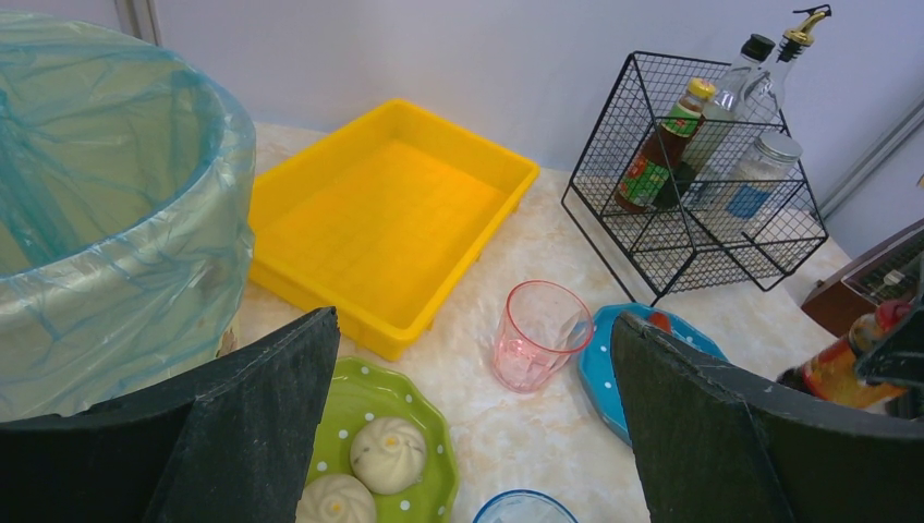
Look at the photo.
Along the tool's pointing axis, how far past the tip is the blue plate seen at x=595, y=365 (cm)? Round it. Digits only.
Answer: 16
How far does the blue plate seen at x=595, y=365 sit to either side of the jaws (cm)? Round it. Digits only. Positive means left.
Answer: -13
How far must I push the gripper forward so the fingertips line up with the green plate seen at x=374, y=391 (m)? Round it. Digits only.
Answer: 0.10
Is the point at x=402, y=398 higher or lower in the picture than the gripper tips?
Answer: lower
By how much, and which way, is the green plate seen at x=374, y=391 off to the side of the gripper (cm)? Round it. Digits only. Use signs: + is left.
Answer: +9
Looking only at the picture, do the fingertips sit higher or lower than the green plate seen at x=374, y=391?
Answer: higher
